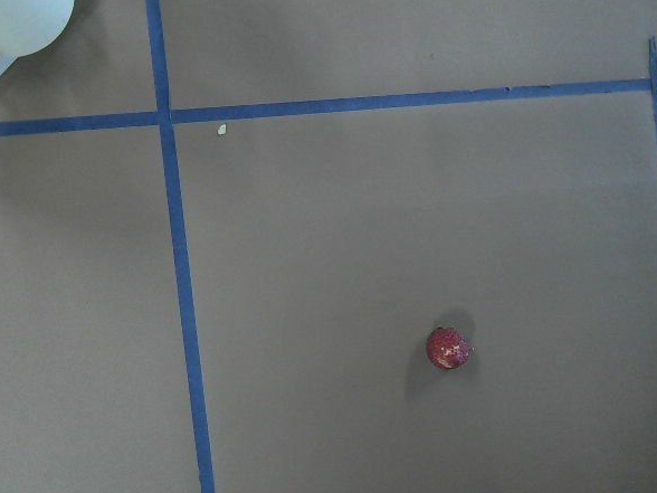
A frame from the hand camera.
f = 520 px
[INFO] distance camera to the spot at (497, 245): 41 centimeters
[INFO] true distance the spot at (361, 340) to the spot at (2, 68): 31 centimeters
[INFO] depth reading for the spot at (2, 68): 35 centimeters
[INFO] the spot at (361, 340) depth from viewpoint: 39 centimeters
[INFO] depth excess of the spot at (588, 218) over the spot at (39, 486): 7 centimeters
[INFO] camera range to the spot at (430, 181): 40 centimeters
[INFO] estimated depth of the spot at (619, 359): 43 centimeters
